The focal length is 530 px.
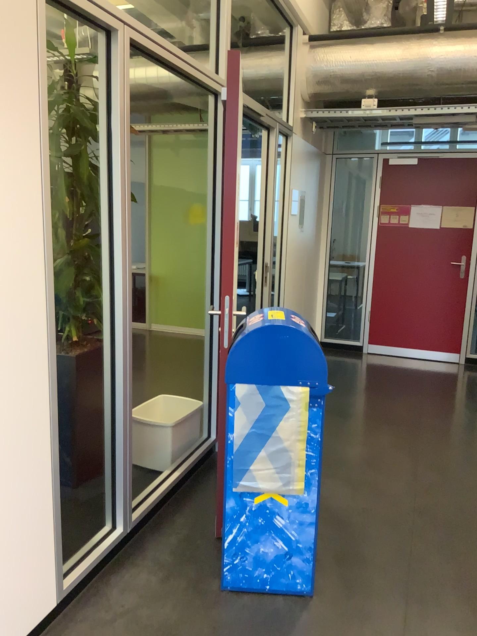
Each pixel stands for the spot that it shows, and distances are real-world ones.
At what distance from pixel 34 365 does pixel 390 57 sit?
378 cm

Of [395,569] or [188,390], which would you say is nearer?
[395,569]

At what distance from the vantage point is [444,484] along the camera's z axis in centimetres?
297

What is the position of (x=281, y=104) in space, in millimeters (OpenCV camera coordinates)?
(353, -1690, 4336)

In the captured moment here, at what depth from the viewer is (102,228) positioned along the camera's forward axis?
8.40 feet

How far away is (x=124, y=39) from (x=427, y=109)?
119 inches

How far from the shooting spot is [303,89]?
14.5 feet

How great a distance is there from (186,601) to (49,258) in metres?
1.38

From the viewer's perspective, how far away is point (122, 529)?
2270 mm

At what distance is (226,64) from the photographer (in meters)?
3.03

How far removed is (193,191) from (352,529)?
1944mm

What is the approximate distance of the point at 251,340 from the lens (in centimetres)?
192

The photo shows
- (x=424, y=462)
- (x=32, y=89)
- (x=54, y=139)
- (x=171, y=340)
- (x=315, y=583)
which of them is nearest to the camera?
(x=32, y=89)

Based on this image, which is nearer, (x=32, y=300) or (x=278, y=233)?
(x=32, y=300)

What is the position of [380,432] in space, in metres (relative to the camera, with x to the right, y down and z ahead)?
(0.99, 0.84, 3.68)

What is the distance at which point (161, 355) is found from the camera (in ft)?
9.89

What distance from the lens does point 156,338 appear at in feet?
9.73

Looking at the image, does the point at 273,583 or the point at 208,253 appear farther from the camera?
the point at 208,253

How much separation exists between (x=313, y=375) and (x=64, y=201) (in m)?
1.71

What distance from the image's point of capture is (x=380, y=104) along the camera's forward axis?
4.34m

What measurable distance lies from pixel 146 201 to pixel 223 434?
4.72 ft

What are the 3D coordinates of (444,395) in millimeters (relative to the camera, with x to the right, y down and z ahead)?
(1754, 711, 4488)

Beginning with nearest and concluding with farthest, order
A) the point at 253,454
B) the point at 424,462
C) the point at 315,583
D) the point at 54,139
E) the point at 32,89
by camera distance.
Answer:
1. the point at 32,89
2. the point at 253,454
3. the point at 315,583
4. the point at 54,139
5. the point at 424,462
